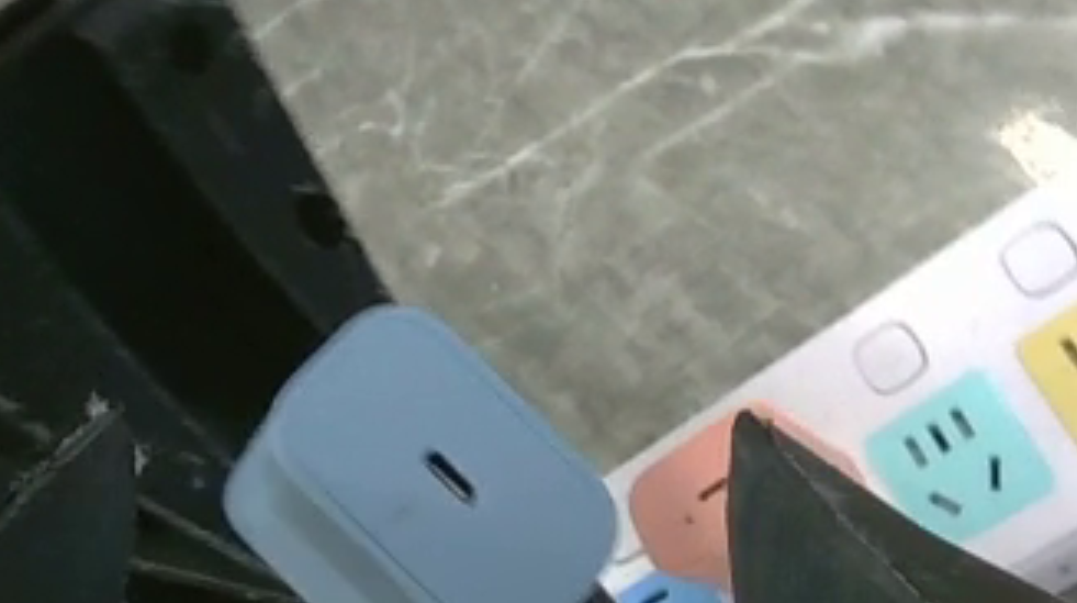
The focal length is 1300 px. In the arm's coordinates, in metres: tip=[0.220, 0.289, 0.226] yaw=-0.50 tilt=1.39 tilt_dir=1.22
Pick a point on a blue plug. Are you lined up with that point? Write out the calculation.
Blue plug: at (403, 489)
Going straight down, the gripper lands at: (456, 460)
Offset right in the picture: about -0.005 m
Offset up in the picture: about -0.003 m
Picture right, in the arm's axes = (cos(yaw), sin(yaw)) = (cos(-0.50), sin(-0.50)) = (0.878, -0.479)
Picture up, in the arm's axes = (-sin(yaw), cos(yaw)) = (0.479, 0.878)
Move = offset right * picture right + offset up * picture up = -0.005 * (0.878, -0.479) + (-0.003) * (0.479, 0.878) = (-0.006, 0.000) m
Goal = tip + move = (0.220, 0.289) + (-0.006, 0.000) = (0.214, 0.289) m
Distance to move = sqrt((-0.006)^2 + 0.000^2) = 0.006 m
Lined up (within 0.02 m)? 0.006 < 0.02, so yes
